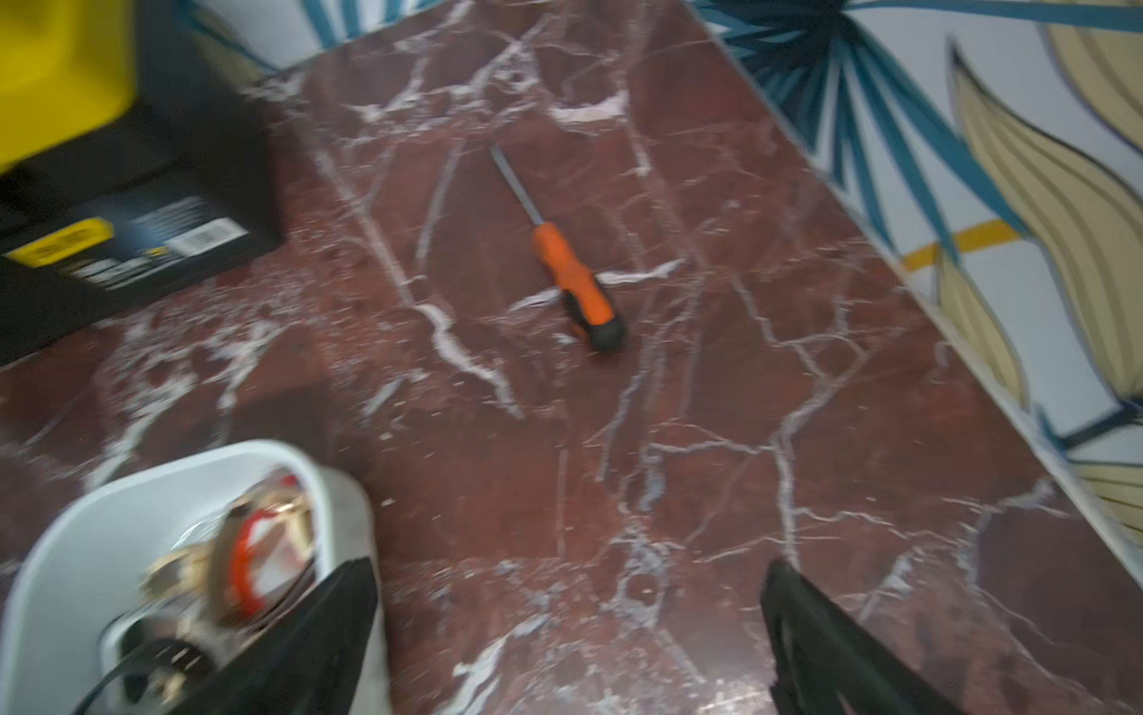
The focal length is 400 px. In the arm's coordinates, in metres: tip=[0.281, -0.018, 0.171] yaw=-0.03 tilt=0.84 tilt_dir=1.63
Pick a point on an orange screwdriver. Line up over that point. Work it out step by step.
Orange screwdriver: at (572, 286)
Spot straight below the gripper: (588, 545)
Error right in the image ~ -0.007 m
Error up in the image ~ 0.147 m
Image right, in the arm's axes = (cos(yaw), sin(yaw)) = (cos(-0.03), sin(-0.03)) = (1.000, -0.030)
Image up, in the arm's axes = (-sin(yaw), cos(yaw)) = (0.030, 1.000)
Move = error right * image right + error up * image up = -0.007 * (1.000, -0.030) + 0.147 * (0.030, 1.000) = (-0.003, 0.147) m
Goal = tip + move = (0.281, -0.018) + (-0.003, 0.147) = (0.278, 0.129) m
Distance to move = sqrt((-0.003)**2 + 0.147**2) = 0.147 m
Lined up to begin with (within 0.02 m)? 0.147 >= 0.02, so no
